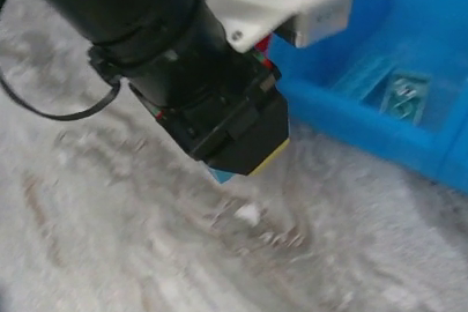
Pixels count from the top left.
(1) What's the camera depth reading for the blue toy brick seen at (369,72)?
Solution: 16.7 in
